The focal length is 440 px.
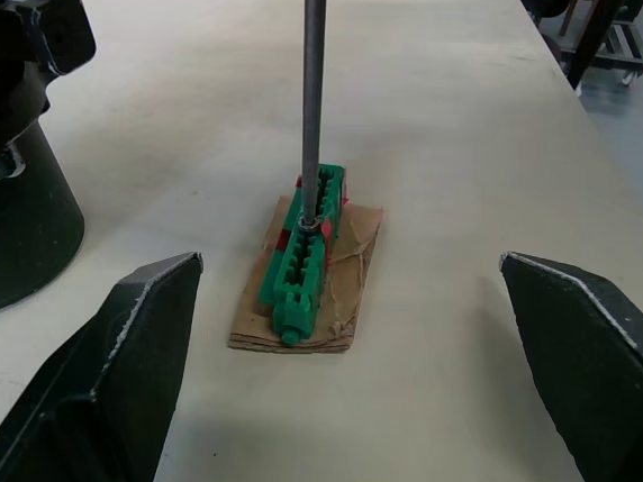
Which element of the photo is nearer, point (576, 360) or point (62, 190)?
point (576, 360)

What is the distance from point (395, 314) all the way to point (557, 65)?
0.176 metres

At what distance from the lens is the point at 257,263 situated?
0.367ft

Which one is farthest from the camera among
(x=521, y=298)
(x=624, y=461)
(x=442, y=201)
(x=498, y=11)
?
(x=498, y=11)

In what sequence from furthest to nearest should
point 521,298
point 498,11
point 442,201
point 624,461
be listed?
point 498,11
point 442,201
point 521,298
point 624,461

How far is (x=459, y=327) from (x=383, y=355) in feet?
0.069

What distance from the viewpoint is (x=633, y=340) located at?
63mm

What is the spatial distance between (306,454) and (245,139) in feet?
0.358

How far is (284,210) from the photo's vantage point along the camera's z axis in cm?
12.4

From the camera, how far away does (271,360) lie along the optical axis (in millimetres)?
100

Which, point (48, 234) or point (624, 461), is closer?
point (624, 461)

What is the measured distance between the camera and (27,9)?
67 mm

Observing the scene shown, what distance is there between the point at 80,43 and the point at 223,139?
8.2cm

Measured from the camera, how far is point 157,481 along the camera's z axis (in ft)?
0.263

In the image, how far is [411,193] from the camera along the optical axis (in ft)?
0.465

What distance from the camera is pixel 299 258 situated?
0.101m

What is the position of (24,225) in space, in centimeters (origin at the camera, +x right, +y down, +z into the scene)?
(-6.5, -0.3, 9.6)

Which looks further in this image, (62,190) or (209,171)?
(209,171)

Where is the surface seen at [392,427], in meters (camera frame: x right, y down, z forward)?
(0.015, 0.038, 0.091)

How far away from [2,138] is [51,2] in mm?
27

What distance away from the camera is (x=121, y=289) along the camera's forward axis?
0.073 meters

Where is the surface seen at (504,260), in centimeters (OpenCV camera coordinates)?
(3.9, 0.4, 9.4)
